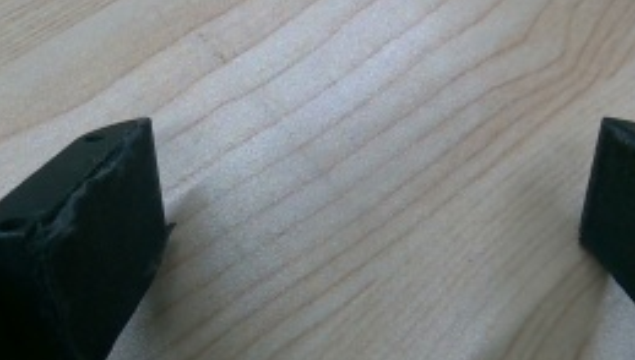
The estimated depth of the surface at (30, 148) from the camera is 10.9 centimeters.
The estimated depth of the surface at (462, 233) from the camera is 10.0 centimeters.
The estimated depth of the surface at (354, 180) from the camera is 10.4 centimeters.
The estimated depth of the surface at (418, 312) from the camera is 9.5 centimeters.
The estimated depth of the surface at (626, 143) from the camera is 8.0 centimeters.
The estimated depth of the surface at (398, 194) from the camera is 10.3 centimeters.
